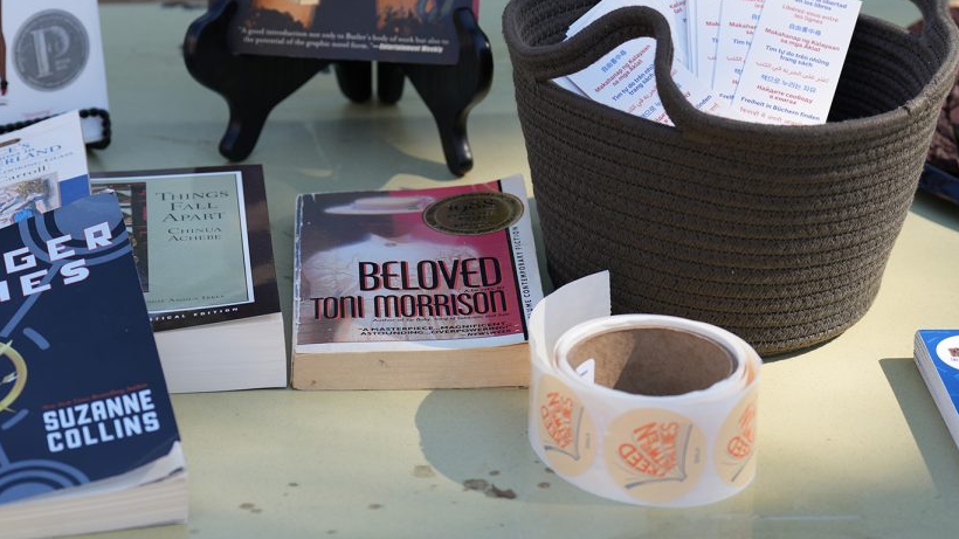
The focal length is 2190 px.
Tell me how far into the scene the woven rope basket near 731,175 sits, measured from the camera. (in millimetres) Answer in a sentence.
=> The range from the camera to the woven rope basket near 731,175 is 1109 millimetres.
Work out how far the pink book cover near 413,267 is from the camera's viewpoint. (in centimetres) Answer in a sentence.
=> Relative to the camera, the pink book cover near 413,267 sits at a depth of 122.4 centimetres.
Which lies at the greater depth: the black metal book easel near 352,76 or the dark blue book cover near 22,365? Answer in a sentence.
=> Between the dark blue book cover near 22,365 and the black metal book easel near 352,76, the one that lies farther from the camera is the black metal book easel.
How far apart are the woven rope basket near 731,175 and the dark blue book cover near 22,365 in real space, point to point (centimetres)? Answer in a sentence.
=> The real-world distance between the woven rope basket near 731,175 and the dark blue book cover near 22,365 is approximately 37.0 centimetres.
